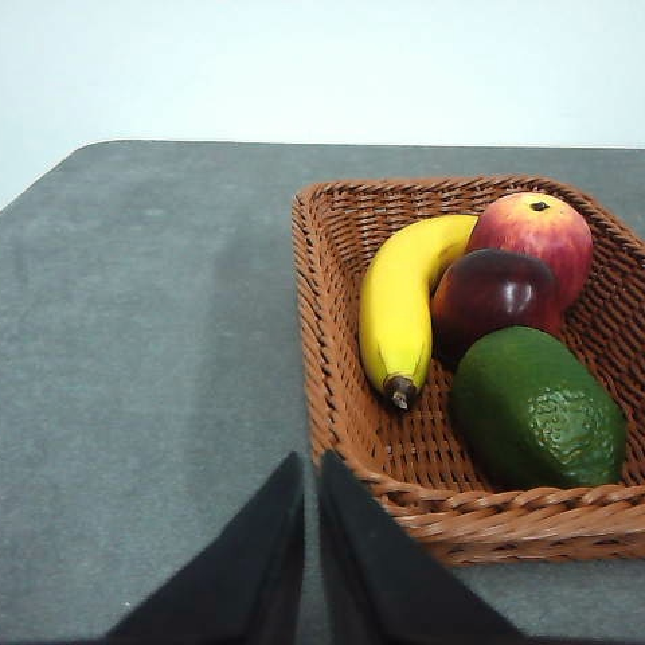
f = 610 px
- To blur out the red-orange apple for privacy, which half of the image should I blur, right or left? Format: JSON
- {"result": "right"}
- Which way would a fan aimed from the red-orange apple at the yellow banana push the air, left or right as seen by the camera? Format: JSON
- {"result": "left"}
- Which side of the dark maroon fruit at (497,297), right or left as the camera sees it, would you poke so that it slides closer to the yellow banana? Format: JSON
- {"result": "right"}
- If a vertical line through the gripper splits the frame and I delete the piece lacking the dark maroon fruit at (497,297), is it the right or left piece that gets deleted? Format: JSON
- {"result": "left"}
